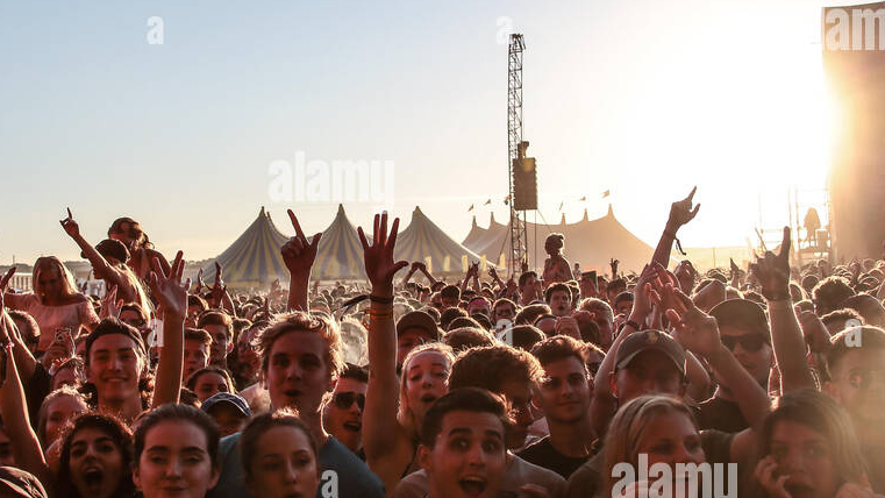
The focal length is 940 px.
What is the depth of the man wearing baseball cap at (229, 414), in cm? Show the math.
Edge pixels: (214, 394), (242, 430)
Physical span ≈ 19.7 cm
Apparent span = √((242 − 214)² + (430 − 394)²) = 46 px
Distance from the camera = focal length × physical span / apparent span = 940 × 19.7 / 46 = 402.6 cm
